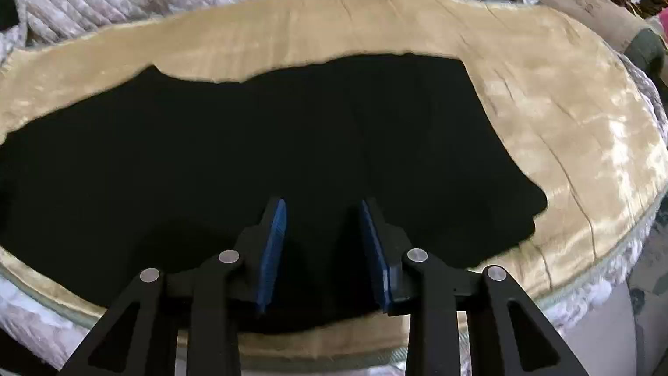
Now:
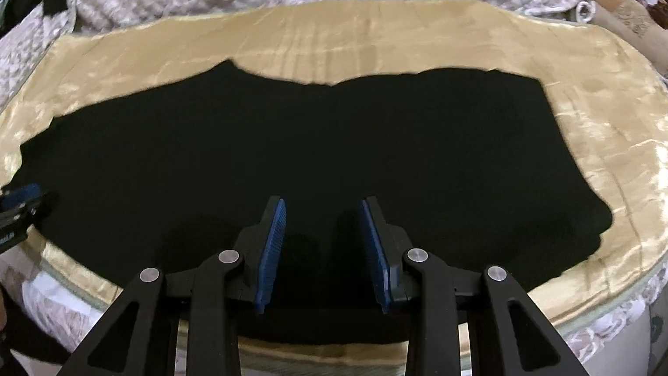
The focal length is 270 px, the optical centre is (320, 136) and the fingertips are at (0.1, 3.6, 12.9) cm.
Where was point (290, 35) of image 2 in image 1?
[214, 35]
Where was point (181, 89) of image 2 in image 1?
[111, 96]
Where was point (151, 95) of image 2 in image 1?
[88, 104]
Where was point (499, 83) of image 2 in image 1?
[412, 65]
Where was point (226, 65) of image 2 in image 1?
[150, 70]
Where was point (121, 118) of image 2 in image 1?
[62, 129]
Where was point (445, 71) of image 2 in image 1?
[353, 58]
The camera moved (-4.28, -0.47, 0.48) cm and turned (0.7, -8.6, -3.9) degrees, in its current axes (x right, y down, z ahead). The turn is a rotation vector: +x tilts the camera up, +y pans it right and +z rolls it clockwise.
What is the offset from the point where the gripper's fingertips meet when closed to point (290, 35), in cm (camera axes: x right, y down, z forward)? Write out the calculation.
Match in image 1: (214, 35)
Lens distortion: too large to triangulate
Depth by eye ~ 32.9 cm
Right of the camera ~ -3.9 cm
Down from the camera ~ -13.0 cm
From the fingertips = (right, down, depth) - fingertips = (-3.9, -13.0, 32.9) - (0.1, 3.6, 12.9) = (-4.0, -16.6, 20.0) cm
Between the fingers? no
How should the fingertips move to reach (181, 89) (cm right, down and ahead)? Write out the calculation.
Match in image 1: (111, 96)
Lens distortion: too large to triangulate
Depth by eye ~ 25.4 cm
Right of the camera ~ -14.7 cm
Down from the camera ~ -5.0 cm
From the fingertips = (right, down, depth) - fingertips = (-14.7, -5.0, 25.4) - (0.1, 3.6, 12.9) = (-14.8, -8.6, 12.5) cm
Between the fingers? no
